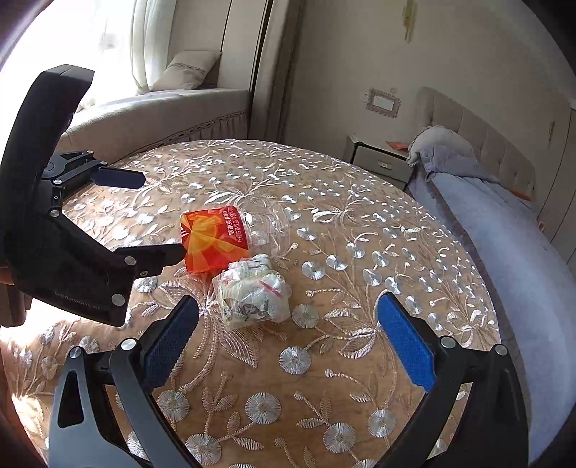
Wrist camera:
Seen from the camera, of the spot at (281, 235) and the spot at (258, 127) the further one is the spot at (258, 127).
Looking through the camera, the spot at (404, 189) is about 1.430 metres away.
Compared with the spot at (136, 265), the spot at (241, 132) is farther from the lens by 1.101 metres.
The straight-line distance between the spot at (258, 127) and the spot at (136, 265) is 1.362 metres.
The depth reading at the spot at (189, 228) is 0.180 metres.
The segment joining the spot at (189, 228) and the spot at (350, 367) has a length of 0.177 metres.
